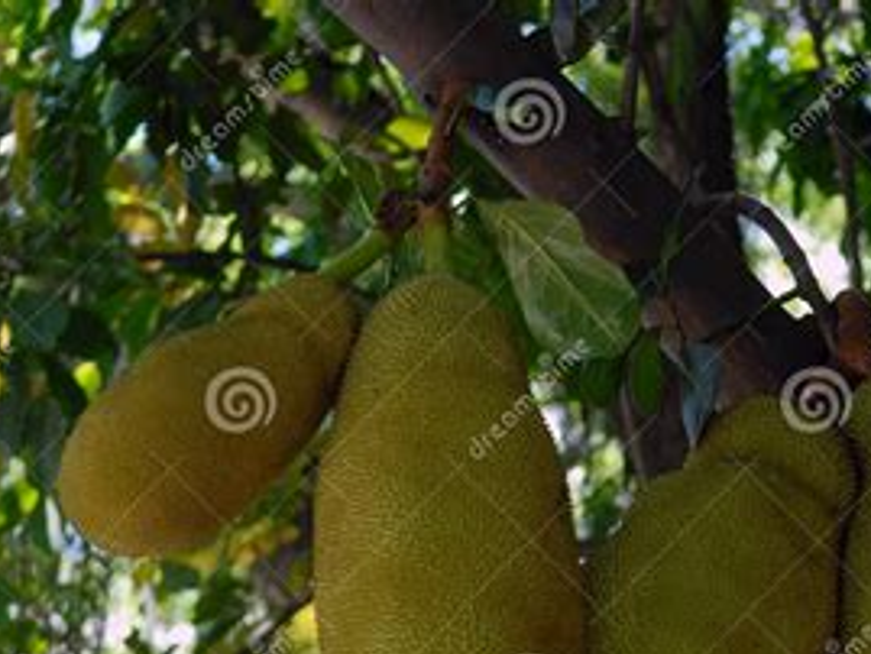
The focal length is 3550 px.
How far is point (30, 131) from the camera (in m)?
4.054
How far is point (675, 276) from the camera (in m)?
2.786
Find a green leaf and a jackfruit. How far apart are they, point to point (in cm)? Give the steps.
Green leaf: pixel (561, 280), depth: about 266.3 cm
Jackfruit: pixel (445, 548), depth: about 243.7 cm
Offset in the image plane: about 21.5 cm
Depth offset = 266.3 - 243.7 = 22.6 cm
Distance = sqrt(offset in the image plane^2 + depth offset^2) = sqrt(21.5^2 + 22.6^2) = 31.2 cm
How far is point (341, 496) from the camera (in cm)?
249.5
